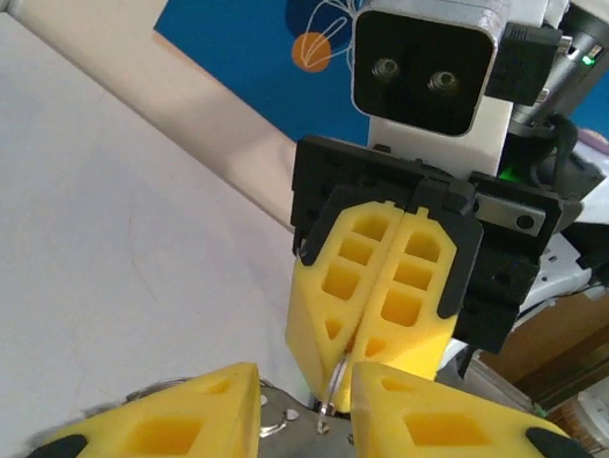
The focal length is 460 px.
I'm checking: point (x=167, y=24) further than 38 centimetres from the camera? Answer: yes
